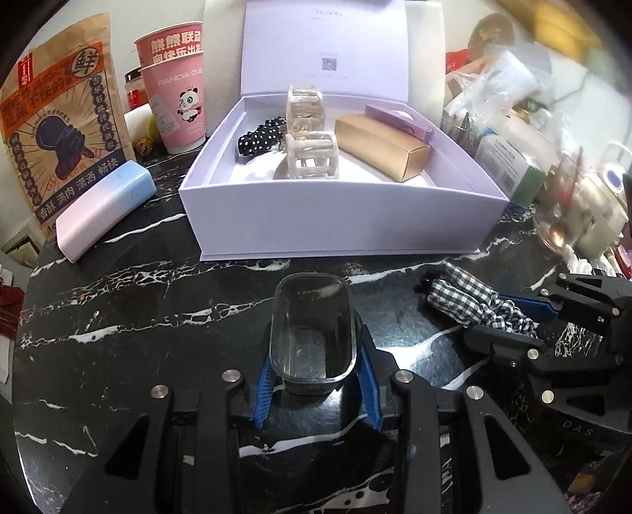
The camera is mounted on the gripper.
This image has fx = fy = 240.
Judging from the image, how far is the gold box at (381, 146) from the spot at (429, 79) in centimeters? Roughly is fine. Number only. 18
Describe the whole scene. An open lavender box with hair clips, a dotted scrunchie and smaller boxes sits on a black table with white veins. A gripper with blue pads holds a clear container in front of it, while a second gripper on the right is next to a checkered scrunchie. Paper cups, a brown printed bag and assorted clutter are around the back.
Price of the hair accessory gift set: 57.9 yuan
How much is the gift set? 57.9 yuan
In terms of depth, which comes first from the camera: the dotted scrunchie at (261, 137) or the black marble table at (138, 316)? black marble table
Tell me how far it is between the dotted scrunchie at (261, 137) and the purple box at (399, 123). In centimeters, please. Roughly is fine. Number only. 16
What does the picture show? A black gripper holds a clear container over a dark marble-patterned table, with an open lavender box of hair accessories behind it.
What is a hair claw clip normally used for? It is used to gather hair and hold it in place.
